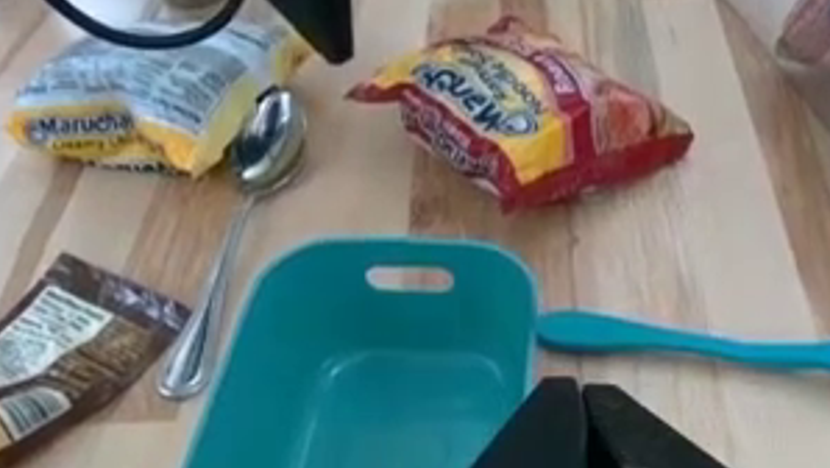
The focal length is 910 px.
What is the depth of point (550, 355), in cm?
37.6
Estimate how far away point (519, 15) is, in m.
0.555
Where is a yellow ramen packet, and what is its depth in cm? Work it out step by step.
Location: (137, 110)
Edge pixels: (8, 121), (260, 94)
Apparent span = √((260 - 8)² + (121 - 94)²) = 253 px
Real span ≈ 13.5 cm
Distance from the camera = focal length · real span / apparent span = 910 · 13.5 / 253 = 48.6 cm
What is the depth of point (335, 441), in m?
0.348
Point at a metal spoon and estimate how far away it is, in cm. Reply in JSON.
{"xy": [265, 149], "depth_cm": 45.3}
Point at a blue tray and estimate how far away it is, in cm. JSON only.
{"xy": [371, 388], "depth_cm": 36.3}
